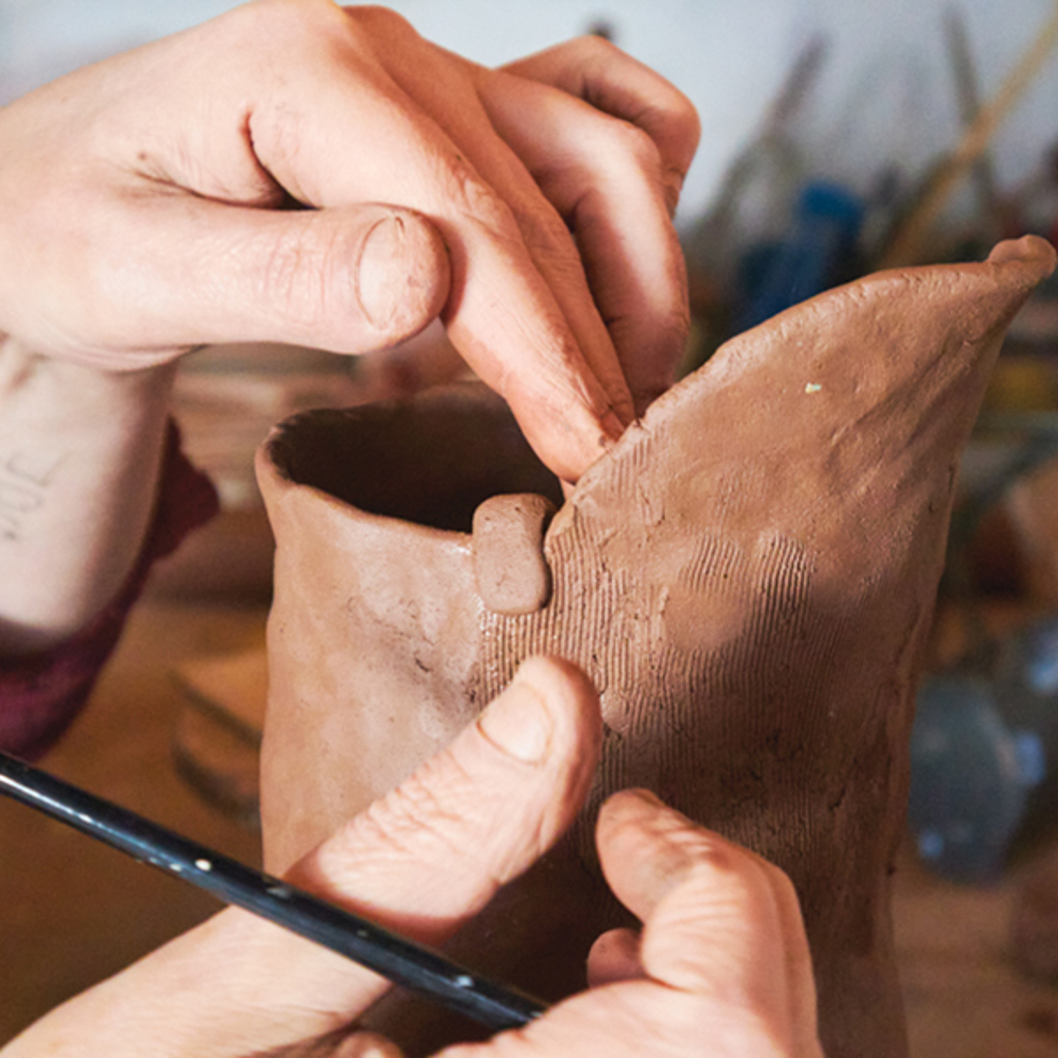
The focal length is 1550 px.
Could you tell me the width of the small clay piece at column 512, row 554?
12 millimetres
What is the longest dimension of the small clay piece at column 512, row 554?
21 millimetres
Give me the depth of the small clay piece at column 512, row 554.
270 millimetres
